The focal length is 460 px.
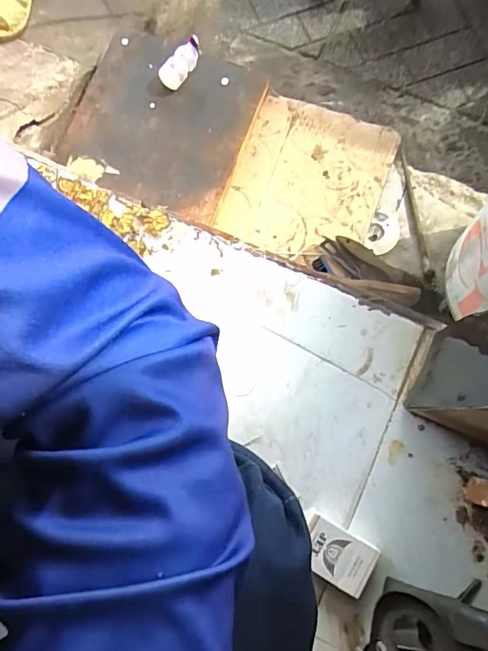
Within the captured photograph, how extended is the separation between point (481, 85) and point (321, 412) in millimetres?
949

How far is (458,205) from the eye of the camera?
798 mm

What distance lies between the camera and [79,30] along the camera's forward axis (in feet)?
2.941

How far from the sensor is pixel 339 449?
0.580 metres

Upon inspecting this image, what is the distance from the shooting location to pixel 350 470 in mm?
574

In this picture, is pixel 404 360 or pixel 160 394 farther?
pixel 404 360

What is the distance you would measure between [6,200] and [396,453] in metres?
0.548

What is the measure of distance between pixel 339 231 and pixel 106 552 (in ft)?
2.316

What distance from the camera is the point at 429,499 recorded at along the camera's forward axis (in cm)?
56.8

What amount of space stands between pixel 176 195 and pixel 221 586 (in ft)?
2.260

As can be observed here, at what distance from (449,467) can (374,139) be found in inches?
21.65

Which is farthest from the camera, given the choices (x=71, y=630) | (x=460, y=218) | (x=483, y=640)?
(x=460, y=218)

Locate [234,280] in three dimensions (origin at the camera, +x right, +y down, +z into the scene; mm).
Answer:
(-12, -61, 621)

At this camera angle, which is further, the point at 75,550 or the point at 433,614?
the point at 433,614

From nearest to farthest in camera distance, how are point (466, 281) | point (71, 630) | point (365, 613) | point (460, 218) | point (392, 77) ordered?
point (71, 630), point (365, 613), point (466, 281), point (460, 218), point (392, 77)

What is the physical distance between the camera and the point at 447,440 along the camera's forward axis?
0.576 meters

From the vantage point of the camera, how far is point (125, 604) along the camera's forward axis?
12.5 centimetres

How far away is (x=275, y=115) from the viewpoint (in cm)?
80.9

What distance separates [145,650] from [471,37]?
1.374 metres

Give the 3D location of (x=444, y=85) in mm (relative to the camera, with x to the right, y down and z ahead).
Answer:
(470, -562, 1088)

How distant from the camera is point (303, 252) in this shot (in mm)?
770

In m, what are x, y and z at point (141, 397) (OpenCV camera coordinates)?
(-0.033, 0.023, 0.147)

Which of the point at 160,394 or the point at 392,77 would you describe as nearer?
the point at 160,394
